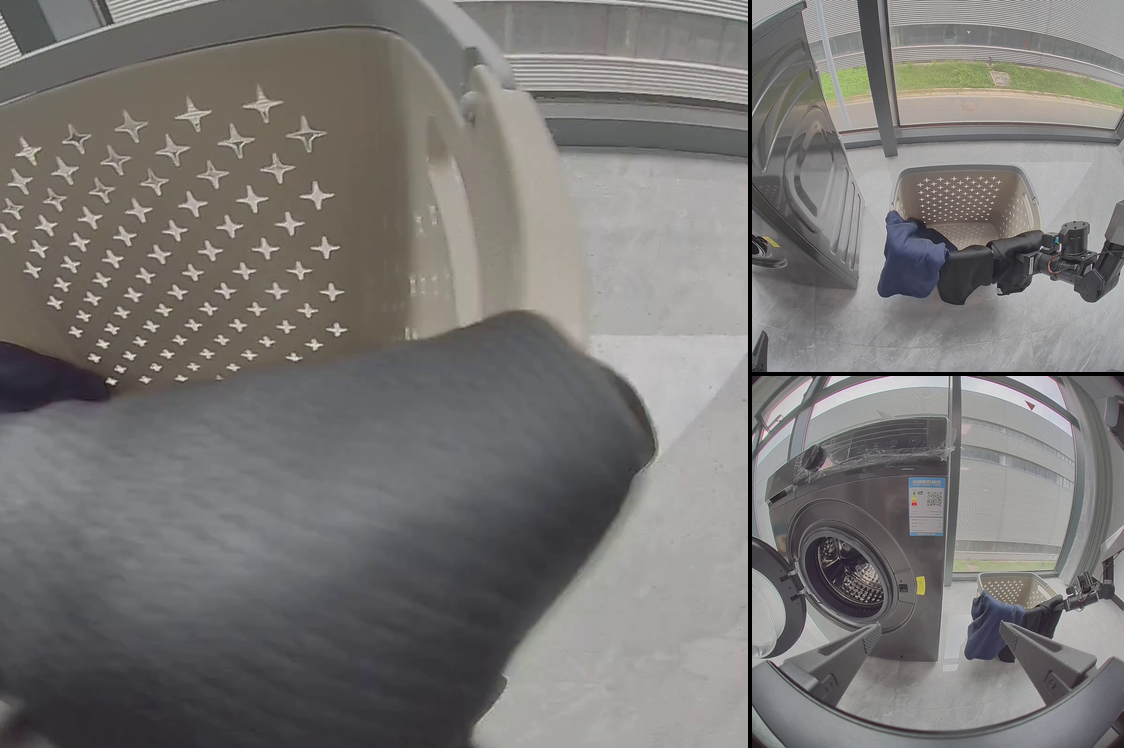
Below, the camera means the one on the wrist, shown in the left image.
**Which one is farther, camera-wise: the spot at pixel (494,733) or the spot at pixel (246,131)? Answer in a sentence.**
Between the spot at pixel (494,733) and the spot at pixel (246,131), the greater distance from the camera belongs to the spot at pixel (494,733).

**Which one is farther, camera-wise: the spot at pixel (629,166) or the spot at pixel (2,14)? Answer in a sentence.**
Between the spot at pixel (629,166) and the spot at pixel (2,14), the greater distance from the camera belongs to the spot at pixel (629,166).

**Which one is farther, camera-wise: the spot at pixel (23,5) or the spot at pixel (287,22)? Answer in a sentence.**
Between the spot at pixel (23,5) and the spot at pixel (287,22), the greater distance from the camera belongs to the spot at pixel (23,5).

